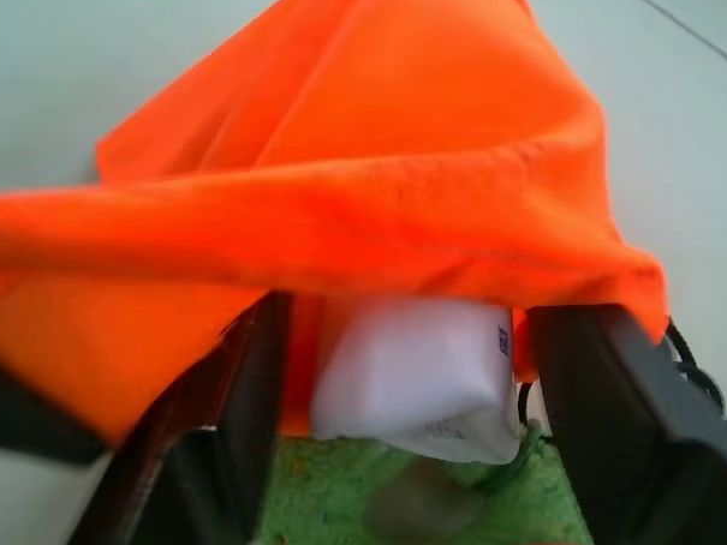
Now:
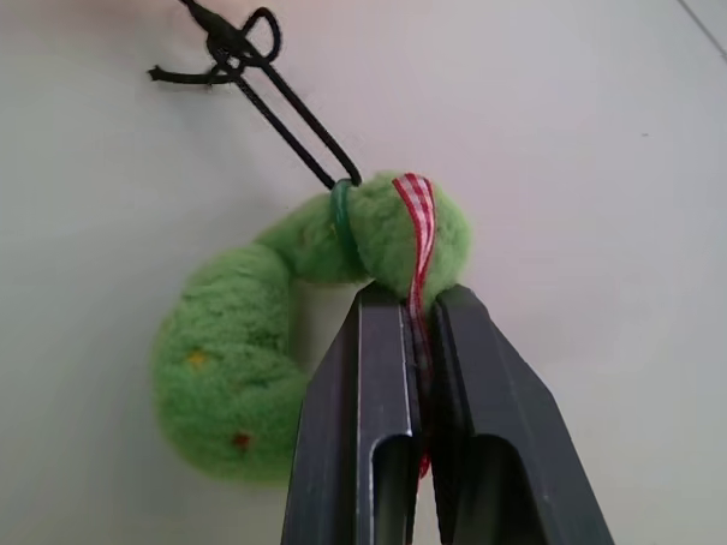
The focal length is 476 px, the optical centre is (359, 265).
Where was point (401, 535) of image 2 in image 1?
on the gripper
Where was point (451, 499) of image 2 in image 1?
on the gripper
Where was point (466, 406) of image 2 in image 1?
on the gripper
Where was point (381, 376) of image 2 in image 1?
on the gripper
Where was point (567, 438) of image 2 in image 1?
on the gripper
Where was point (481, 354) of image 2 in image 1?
on the gripper
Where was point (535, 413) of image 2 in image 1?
on the gripper
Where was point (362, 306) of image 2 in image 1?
on the gripper
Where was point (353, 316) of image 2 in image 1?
on the gripper
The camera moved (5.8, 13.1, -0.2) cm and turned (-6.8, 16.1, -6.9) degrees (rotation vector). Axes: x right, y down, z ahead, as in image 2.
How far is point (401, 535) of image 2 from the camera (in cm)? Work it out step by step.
Same point in image 1: it moves with the camera, so can't triangulate
Depth ≈ 6.1 cm
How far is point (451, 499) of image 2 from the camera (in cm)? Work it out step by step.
Same point in image 1: it moves with the camera, so can't triangulate
Depth ≈ 6.5 cm
